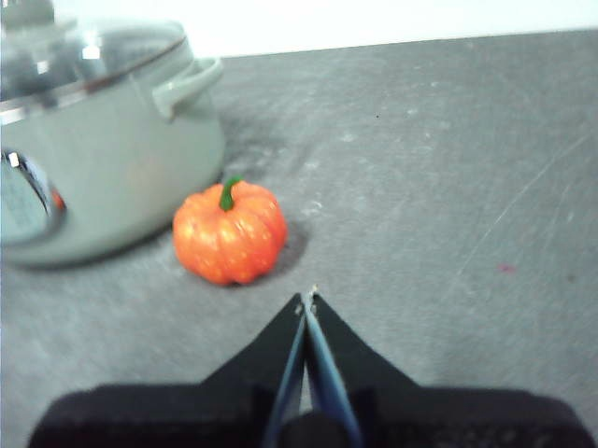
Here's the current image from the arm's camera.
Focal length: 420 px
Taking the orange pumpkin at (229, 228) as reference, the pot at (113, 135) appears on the left side in the photo.
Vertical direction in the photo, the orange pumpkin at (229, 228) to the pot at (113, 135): up.
